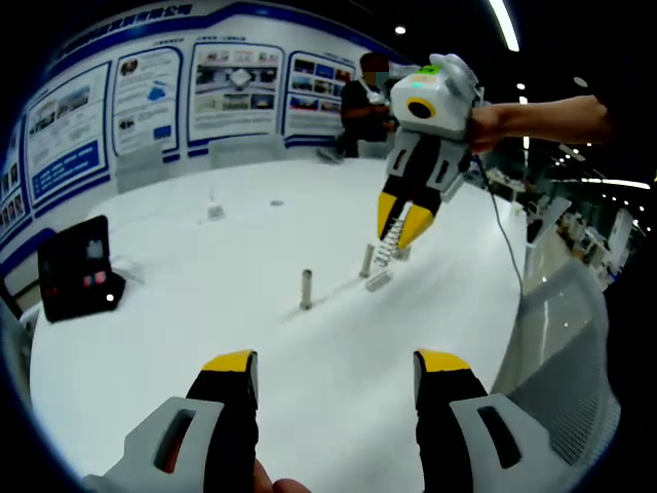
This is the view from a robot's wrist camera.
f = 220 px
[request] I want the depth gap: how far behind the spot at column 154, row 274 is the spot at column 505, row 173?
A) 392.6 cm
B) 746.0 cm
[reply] A
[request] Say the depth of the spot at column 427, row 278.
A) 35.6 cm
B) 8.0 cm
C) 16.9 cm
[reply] A
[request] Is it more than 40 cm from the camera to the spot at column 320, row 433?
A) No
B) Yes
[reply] A
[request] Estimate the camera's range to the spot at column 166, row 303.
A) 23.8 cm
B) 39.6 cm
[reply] A
